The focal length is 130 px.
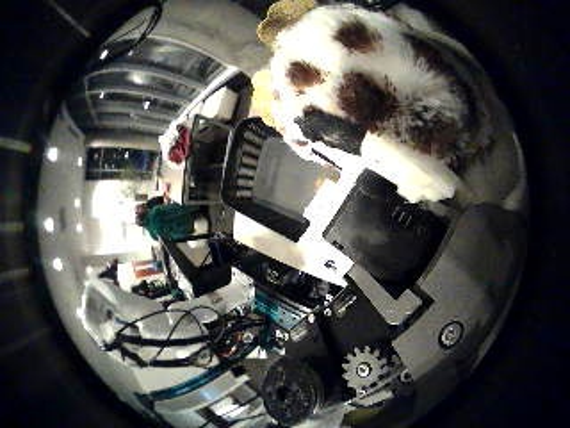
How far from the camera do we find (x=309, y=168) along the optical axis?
0.409m

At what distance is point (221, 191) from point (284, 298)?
0.436 meters

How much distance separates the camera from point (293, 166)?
440 mm

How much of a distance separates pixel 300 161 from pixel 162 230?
79.69 inches

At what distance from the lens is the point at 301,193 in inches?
16.77

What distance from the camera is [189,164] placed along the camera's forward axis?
1150mm

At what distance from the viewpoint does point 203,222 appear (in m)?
2.020

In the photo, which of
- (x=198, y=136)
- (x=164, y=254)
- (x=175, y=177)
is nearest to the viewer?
(x=164, y=254)

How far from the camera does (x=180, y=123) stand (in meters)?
1.103

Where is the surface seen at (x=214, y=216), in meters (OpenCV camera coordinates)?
(-1.121, 0.101, 2.034)

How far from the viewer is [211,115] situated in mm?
1450

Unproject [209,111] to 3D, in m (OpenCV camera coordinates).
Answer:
(-1.078, -1.438, 1.497)

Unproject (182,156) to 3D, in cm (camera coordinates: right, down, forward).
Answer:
(-101.7, -54.9, 108.8)

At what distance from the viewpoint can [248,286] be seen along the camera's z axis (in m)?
0.495

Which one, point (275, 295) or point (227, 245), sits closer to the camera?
point (275, 295)

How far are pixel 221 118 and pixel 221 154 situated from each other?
0.526 m

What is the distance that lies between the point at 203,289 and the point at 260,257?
1.466 feet

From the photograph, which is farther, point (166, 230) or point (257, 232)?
point (166, 230)

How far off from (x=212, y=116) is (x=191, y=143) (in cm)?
65.2

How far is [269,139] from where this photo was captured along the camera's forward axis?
49.0 cm

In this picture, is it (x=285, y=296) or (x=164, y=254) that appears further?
(x=164, y=254)

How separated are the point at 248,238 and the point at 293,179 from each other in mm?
328

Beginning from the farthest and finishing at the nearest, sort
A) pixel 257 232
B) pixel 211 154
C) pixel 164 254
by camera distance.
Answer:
pixel 211 154, pixel 164 254, pixel 257 232
